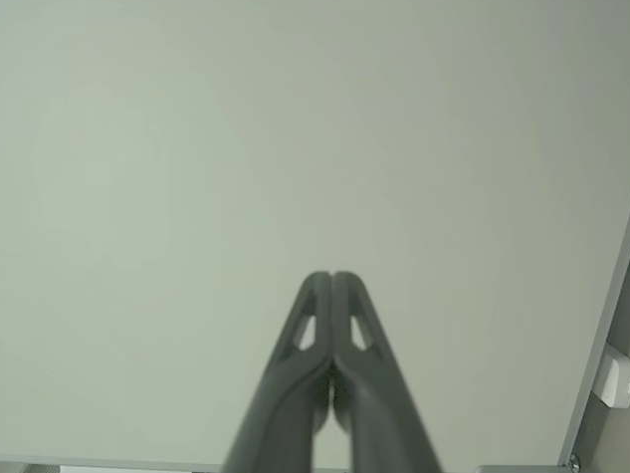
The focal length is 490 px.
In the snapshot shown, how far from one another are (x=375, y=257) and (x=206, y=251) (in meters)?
0.271

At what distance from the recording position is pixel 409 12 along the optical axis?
0.631 metres

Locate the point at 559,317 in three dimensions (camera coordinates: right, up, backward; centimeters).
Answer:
(41.4, -13.6, -79.7)

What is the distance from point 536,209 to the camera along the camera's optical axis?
72.4 centimetres

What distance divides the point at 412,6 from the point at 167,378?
0.740 metres

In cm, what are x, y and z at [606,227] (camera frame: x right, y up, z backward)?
(45.0, 1.4, -72.8)

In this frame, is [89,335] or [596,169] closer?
[596,169]

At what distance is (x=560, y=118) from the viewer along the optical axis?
668mm

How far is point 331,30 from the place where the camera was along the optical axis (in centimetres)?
64.6

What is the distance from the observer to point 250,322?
2.755ft

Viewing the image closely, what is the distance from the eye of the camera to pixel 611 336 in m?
0.894

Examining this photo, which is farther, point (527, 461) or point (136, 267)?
point (527, 461)

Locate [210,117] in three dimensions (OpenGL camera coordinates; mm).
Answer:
(-147, 168, -702)

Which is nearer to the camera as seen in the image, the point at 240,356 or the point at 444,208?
the point at 444,208

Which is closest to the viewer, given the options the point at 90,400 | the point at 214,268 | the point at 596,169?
the point at 596,169

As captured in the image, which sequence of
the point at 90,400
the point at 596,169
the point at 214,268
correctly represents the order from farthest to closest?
the point at 90,400 > the point at 214,268 > the point at 596,169

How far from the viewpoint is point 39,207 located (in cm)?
77.6

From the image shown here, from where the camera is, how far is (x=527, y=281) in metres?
0.774

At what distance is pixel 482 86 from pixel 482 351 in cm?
44.7

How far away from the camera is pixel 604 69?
2.096 feet

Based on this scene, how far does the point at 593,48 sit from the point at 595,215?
0.242m

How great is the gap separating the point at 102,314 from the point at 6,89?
37.9 centimetres

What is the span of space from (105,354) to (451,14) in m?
0.792
